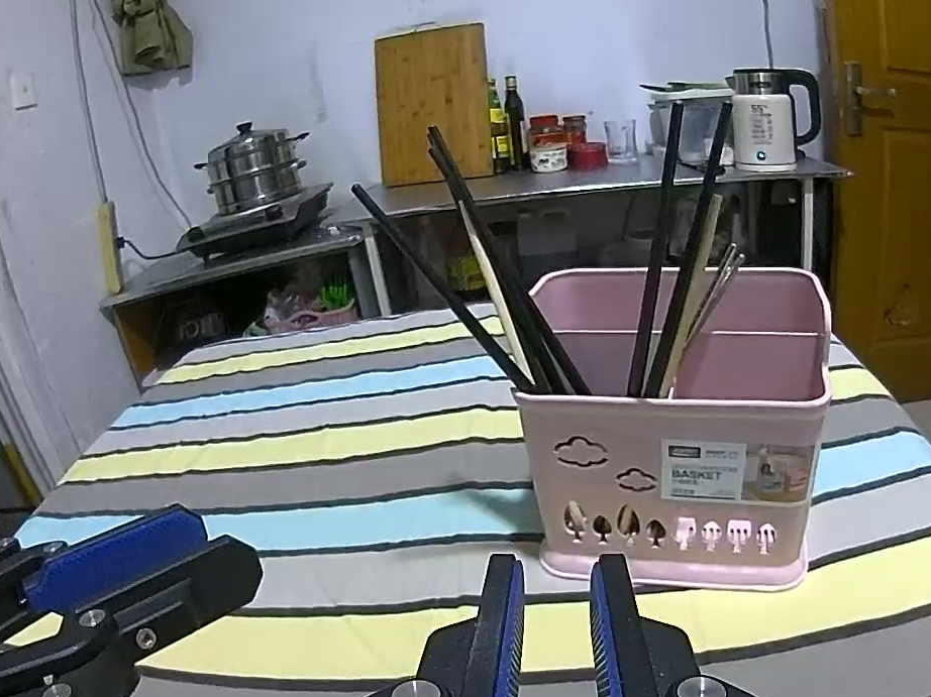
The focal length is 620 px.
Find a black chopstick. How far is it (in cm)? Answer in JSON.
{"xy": [636, 381], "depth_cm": 26.9}
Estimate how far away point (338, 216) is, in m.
1.313
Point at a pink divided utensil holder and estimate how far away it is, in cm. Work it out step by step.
Location: (698, 481)
Opposite edges: (521, 419), (821, 431)
Size in the image = √((821 − 521)² + (431 − 419)²) = 300 px
Real size ≈ 13.7 cm
Depth = focal length × real size ÷ size in the image = 620 × 13.7 ÷ 300 = 28.3 cm
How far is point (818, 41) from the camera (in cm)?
146.5
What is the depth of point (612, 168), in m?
1.433
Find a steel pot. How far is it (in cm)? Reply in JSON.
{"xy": [254, 167], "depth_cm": 130.3}
